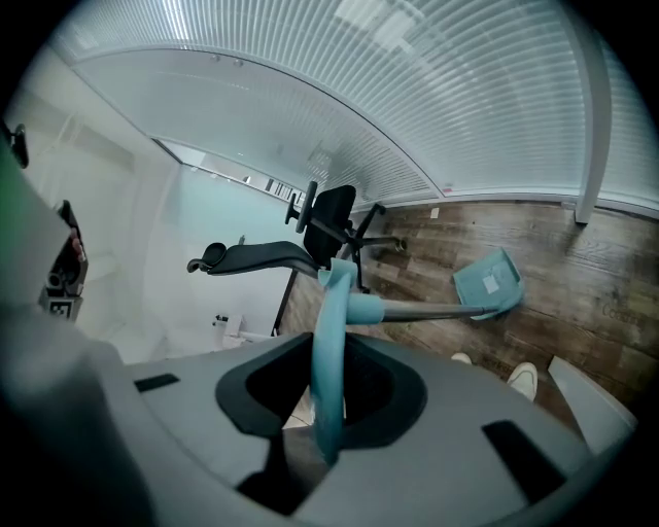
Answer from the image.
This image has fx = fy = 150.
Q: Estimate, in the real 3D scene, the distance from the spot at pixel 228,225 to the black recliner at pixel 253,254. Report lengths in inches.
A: 58 inches
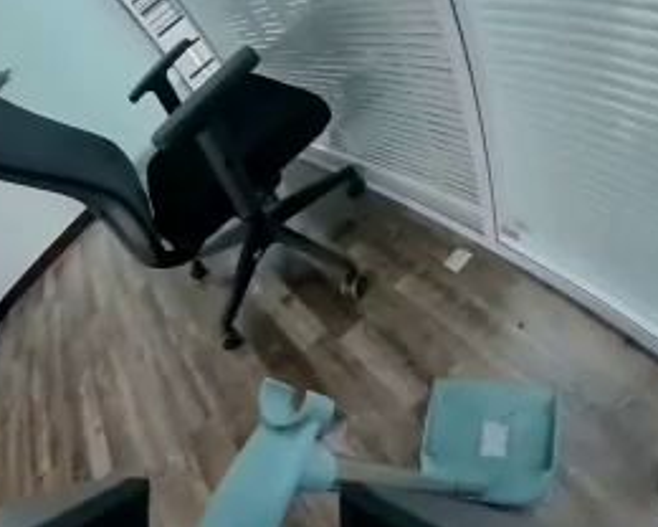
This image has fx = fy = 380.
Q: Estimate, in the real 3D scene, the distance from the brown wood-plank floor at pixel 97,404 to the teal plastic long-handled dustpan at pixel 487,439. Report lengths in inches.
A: 46 inches
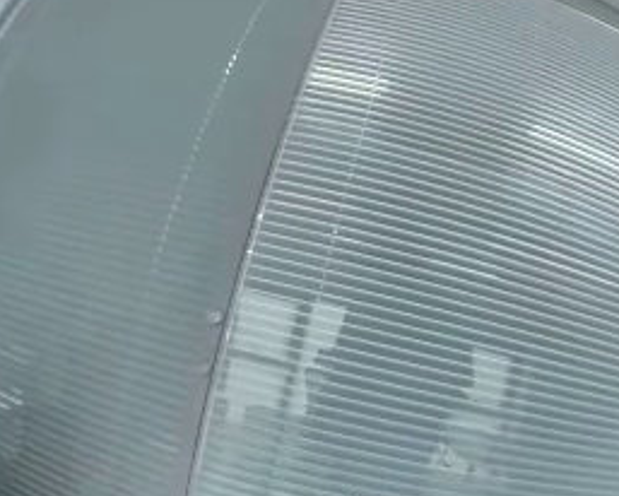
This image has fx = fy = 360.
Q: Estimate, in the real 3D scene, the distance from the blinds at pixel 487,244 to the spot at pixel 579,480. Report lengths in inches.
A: 21 inches
